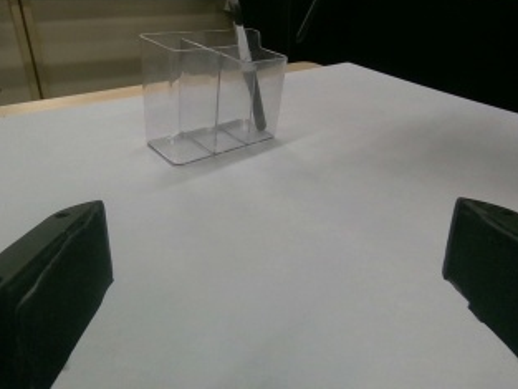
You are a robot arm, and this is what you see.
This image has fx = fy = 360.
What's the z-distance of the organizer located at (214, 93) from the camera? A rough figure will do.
Roughly 0.31m.
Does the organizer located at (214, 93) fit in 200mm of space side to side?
yes
